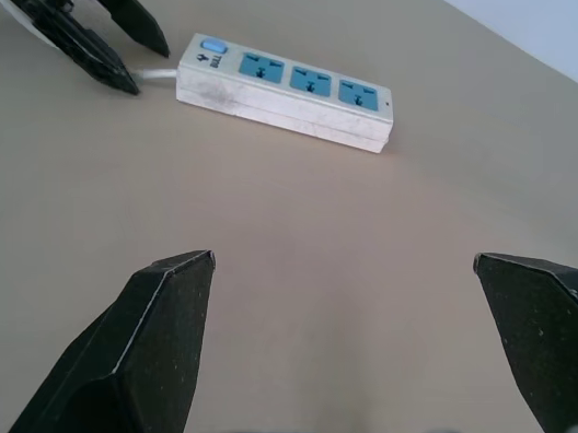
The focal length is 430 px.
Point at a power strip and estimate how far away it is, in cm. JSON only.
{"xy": [224, 77], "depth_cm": 33.2}
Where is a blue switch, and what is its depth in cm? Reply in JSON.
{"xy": [212, 44], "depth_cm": 34.8}
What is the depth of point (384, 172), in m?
0.366
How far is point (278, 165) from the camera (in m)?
0.335
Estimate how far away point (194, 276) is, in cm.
8.9
